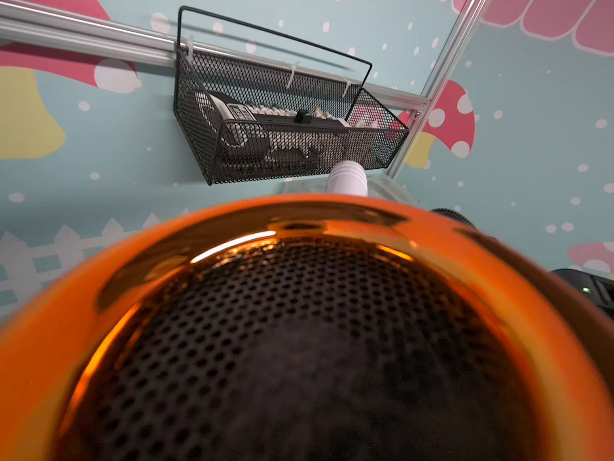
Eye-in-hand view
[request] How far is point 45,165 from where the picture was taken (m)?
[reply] 0.349 m.
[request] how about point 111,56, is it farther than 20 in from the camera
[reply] No.
